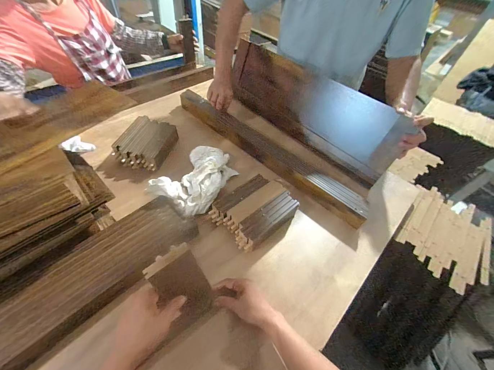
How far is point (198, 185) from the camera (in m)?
0.606
